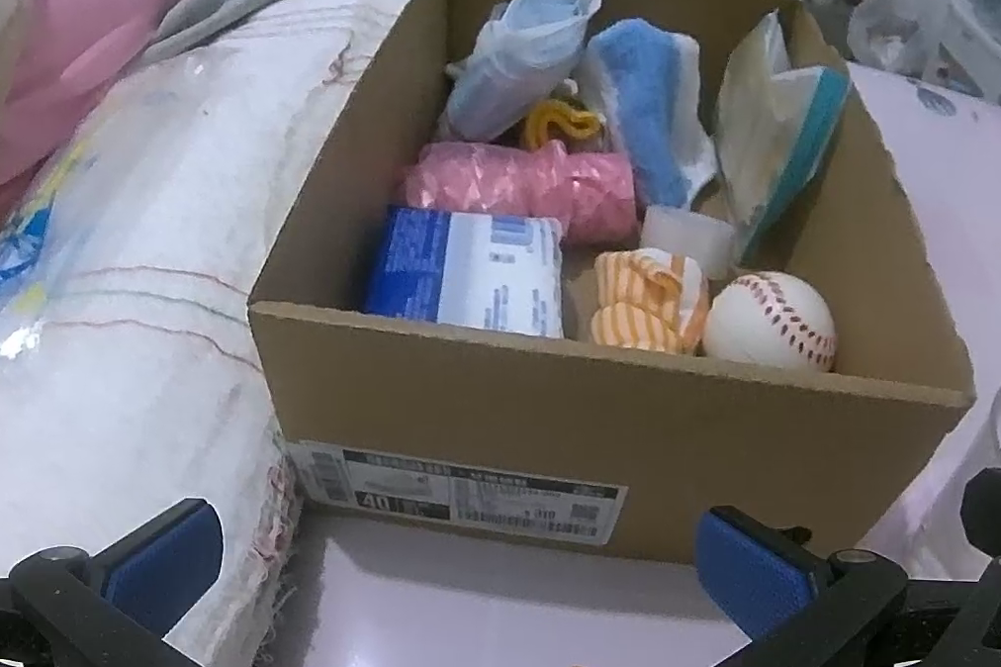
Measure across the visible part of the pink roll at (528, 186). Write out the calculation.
Actual size ~ 11.0 cm
Edge pixels: (415, 164), (638, 208)
Size in pixels = sqrt((638 - 415)**2 + (208 - 164)**2) = 227 px
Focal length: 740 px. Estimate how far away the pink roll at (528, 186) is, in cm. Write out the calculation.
Depth = focal length * actual size / size in pixels = 740 * 11.0 / 227 = 35.9 cm
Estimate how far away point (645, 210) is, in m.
0.373
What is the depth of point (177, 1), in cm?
44.8
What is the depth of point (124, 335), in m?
0.248
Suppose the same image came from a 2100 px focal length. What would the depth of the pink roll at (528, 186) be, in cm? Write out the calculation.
Depth = focal length * actual size / size in pixels = 2100 * 11.0 / 227 = 101.8 cm
